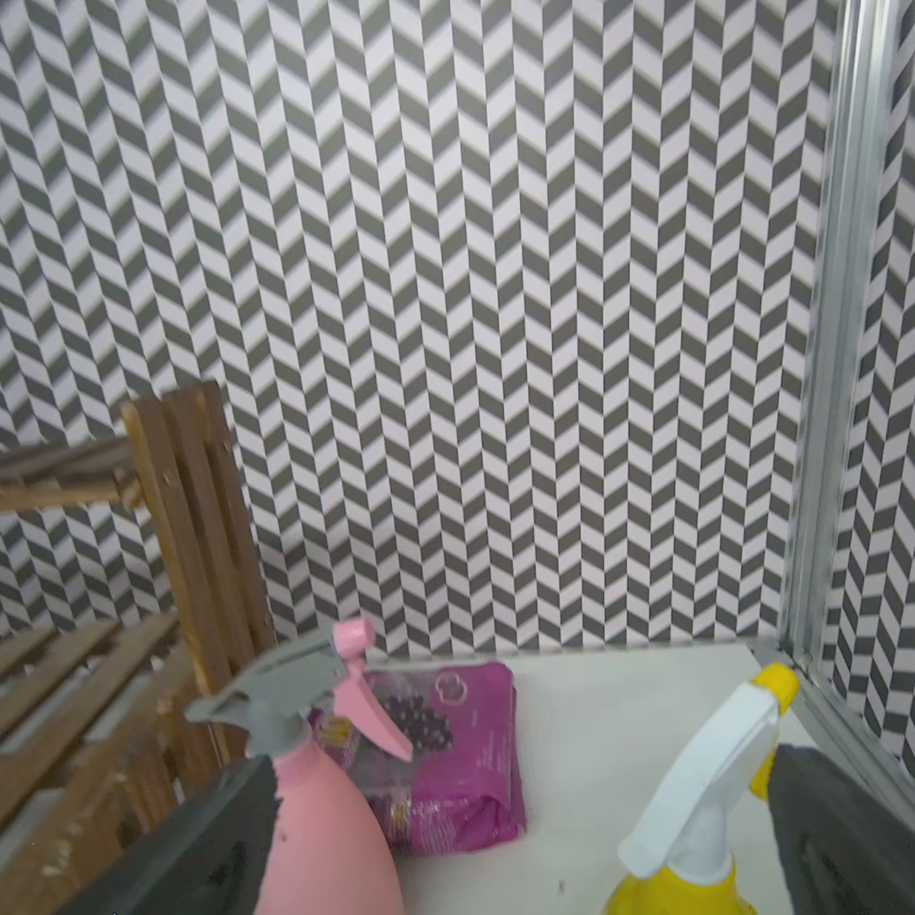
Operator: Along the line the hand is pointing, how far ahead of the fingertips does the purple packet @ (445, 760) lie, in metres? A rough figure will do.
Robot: 0.17
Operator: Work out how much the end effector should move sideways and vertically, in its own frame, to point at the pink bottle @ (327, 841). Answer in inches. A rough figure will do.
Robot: 3 to the left; 7 down
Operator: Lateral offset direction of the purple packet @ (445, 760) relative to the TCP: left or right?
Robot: left
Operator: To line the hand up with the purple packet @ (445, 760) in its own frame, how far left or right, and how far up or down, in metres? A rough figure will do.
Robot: 0.03 to the left; 0.23 down
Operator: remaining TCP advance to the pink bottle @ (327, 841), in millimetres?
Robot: 85
